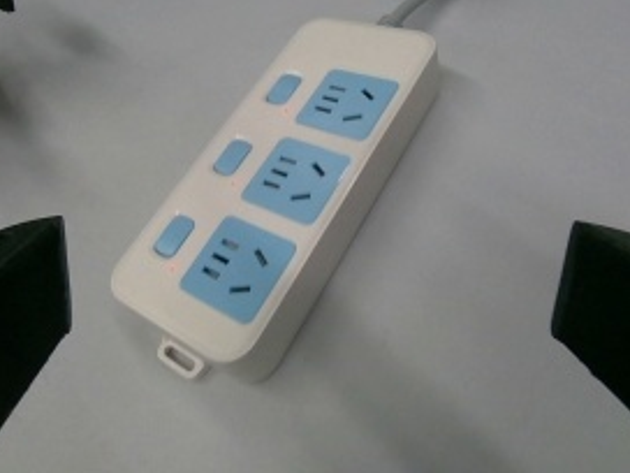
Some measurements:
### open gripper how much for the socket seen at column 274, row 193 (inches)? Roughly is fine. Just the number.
3

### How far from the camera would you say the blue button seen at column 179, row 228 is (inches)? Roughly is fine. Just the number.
8

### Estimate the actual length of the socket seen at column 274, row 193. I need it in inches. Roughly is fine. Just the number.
7

